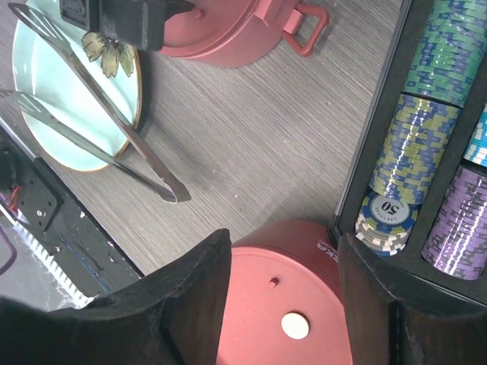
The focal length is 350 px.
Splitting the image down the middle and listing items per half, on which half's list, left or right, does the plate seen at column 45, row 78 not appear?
Right
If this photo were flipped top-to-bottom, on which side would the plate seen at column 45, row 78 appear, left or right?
Left
